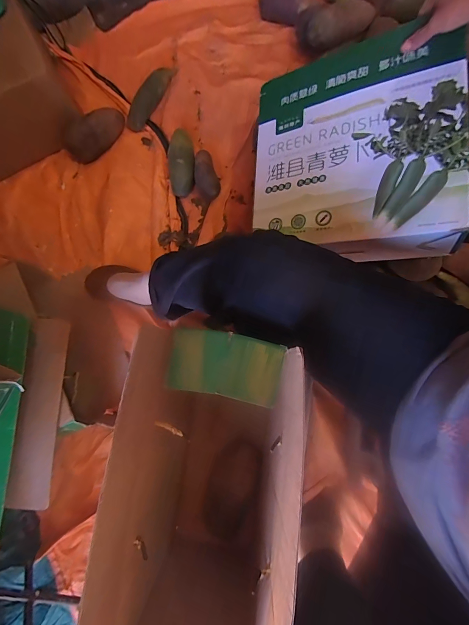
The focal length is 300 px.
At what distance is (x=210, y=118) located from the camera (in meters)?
0.812

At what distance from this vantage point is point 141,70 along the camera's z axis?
83.4 cm

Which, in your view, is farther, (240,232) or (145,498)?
(240,232)

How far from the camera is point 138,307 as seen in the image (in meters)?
0.713

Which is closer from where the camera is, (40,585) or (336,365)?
(336,365)

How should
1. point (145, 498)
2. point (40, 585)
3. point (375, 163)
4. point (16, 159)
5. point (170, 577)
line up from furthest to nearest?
point (16, 159), point (40, 585), point (375, 163), point (170, 577), point (145, 498)

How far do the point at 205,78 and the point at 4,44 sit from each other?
461mm

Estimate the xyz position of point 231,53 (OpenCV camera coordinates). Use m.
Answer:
(-0.008, -0.722, 0.841)

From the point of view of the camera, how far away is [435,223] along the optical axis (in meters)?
0.455

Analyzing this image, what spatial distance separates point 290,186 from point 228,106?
0.410 m

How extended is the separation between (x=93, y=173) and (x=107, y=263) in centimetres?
25.6

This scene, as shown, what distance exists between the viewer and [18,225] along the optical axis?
2.551 feet

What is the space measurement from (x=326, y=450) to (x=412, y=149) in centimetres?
58.5

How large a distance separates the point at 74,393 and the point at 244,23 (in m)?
1.094

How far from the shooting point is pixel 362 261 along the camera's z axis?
622 millimetres

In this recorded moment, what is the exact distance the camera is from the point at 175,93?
2.628 feet

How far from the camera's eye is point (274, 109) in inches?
24.21

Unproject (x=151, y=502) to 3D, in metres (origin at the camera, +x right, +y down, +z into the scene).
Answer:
(-0.104, 0.236, 0.376)

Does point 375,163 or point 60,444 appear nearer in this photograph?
point 375,163

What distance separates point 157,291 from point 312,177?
1.148 ft

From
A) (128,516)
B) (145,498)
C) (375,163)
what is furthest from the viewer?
(375,163)

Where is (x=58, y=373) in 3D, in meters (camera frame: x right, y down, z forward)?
(-0.354, 0.122, 0.608)

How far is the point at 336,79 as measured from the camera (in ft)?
1.800
